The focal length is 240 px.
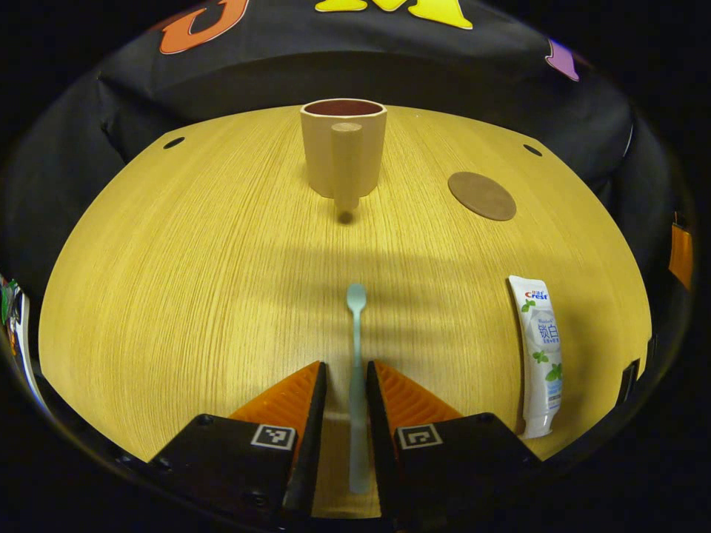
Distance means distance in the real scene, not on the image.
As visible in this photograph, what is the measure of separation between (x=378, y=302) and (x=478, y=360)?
8.5 centimetres

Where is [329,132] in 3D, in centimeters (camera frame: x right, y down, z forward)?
(-1.9, -11.5, 15.3)

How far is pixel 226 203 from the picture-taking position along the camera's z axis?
207mm

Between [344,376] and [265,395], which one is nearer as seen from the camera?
[265,395]

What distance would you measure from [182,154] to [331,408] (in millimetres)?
458

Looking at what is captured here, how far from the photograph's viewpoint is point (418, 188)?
22.6cm

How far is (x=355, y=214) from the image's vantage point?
201 millimetres

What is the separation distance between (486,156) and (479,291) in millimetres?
276

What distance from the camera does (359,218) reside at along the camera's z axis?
0.198 meters

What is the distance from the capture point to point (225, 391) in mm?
115

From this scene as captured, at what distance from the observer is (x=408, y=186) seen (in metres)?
0.227

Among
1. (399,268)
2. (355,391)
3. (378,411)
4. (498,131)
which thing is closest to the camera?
(378,411)

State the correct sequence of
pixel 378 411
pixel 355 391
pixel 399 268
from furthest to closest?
1. pixel 399 268
2. pixel 355 391
3. pixel 378 411

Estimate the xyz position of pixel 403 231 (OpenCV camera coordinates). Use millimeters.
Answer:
(40, -33, 192)

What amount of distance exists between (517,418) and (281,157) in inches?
14.99

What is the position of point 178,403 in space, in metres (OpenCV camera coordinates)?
(-0.124, 0.109, 0.102)

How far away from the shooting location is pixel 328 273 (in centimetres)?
16.7

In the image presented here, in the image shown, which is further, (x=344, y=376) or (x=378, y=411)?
(x=344, y=376)

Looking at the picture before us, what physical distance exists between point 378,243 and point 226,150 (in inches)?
11.41

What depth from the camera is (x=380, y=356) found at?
13.5 centimetres

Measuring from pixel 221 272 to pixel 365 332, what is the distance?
0.120 meters

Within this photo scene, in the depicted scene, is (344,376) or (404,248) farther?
(404,248)

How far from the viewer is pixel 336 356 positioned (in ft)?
0.443
